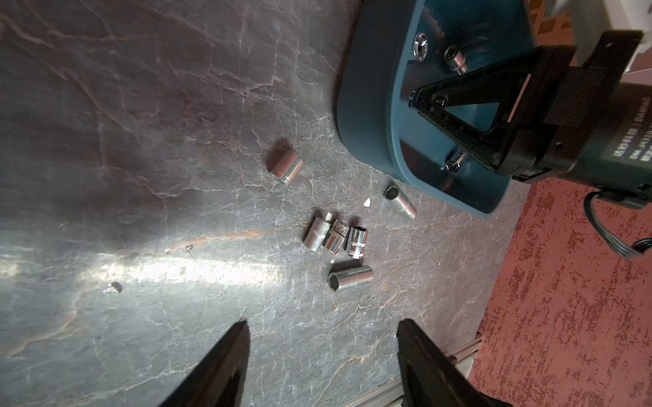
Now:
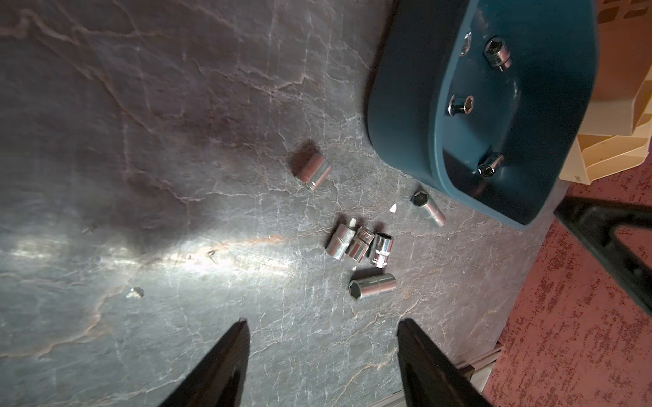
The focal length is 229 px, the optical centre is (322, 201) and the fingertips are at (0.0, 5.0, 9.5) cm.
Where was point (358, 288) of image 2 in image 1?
[337, 280]
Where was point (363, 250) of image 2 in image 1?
[339, 242]
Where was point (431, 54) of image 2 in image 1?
[386, 57]
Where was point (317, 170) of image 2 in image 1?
[290, 166]
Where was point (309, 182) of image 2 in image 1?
[283, 177]
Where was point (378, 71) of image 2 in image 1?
[344, 74]
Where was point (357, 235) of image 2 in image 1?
[333, 228]
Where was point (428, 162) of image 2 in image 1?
[390, 159]
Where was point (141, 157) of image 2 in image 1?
[117, 154]
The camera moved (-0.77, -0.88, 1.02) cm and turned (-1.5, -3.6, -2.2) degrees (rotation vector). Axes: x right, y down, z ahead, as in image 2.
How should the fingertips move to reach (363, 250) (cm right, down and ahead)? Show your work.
Same point in image 1: (339, 242)
Lens distortion: small
Without the rotation = (339, 242) rotated by (1.5, 3.6, 2.2) degrees = (352, 237)
Shift in y = 237 - 250 = -13 px
Pixels from centre = 237 - 201 = 36 px
Depth = (focal length * move down - pixels from centre * move ahead) / shift = (229 * (-0.88) - 36 * 1.02) / (-13) = (-201.52 - 36.72) / (-13) = -238.24 / (-13) = 18.3 cm
Right of the camera ≈ 3.3 cm
Down from the camera ≈ 3.7 cm
Offset = (right, down, depth) - fingertips = (3.3, 3.7, 18.3) - (0.0, 5.0, 9.5) = (3.3, -1.3, 8.8) cm
Would closing now pinch that exact spot? no
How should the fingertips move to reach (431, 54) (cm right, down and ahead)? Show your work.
Same point in image 1: (386, 57)
Lens distortion: small
Without the rotation = (386, 57) rotated by (1.5, 3.6, 2.2) degrees = (409, 48)
Shift in x = 409 - 431 = -22 px
Pixels from centre = 409 - 322 = 87 px
Depth = (focal length * move right - pixels from centre * move ahead) / shift = (229 * (-0.77) - 87 * 1.02) / (-22) = (-176.33 - 88.74) / (-22) = -265.07 / (-22) = 12.0 cm
Right of the camera ≈ 5.7 cm
Down from the camera ≈ -7.3 cm
Offset = (right, down, depth) - fingertips = (5.7, -7.3, 12.0) - (0.0, 5.0, 9.5) = (5.7, -12.3, 2.5) cm
Would closing now pinch that exact spot? no
